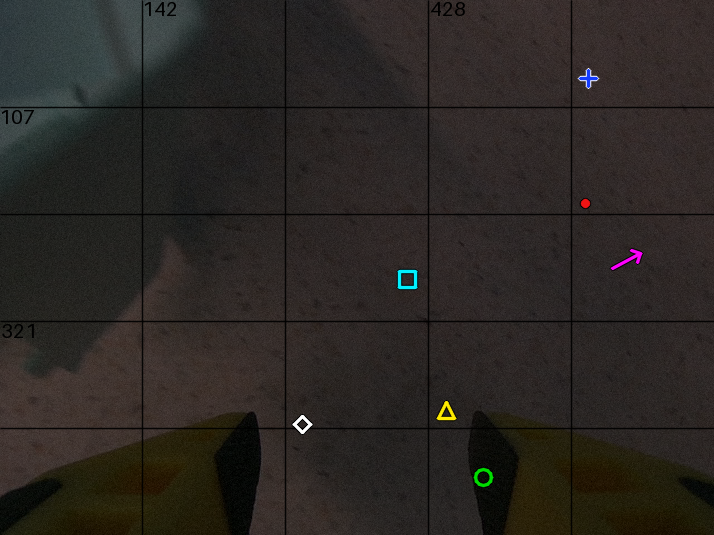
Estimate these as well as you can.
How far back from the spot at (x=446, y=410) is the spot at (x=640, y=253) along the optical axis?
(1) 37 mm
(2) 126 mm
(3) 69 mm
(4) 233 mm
(1)
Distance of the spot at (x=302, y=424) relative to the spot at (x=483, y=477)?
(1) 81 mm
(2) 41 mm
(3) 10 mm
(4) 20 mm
(1)
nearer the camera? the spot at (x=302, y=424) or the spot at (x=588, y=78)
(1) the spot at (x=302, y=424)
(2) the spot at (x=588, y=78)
(1)
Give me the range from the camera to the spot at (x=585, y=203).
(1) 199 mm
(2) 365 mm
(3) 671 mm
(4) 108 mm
(1)
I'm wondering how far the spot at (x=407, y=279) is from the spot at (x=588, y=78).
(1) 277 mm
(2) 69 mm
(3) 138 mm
(3)
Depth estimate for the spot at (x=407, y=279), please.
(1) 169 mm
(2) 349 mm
(1)
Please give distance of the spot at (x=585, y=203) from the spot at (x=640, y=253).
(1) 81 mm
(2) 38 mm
(2)
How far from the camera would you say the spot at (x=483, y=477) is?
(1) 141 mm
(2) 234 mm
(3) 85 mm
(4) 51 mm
(3)
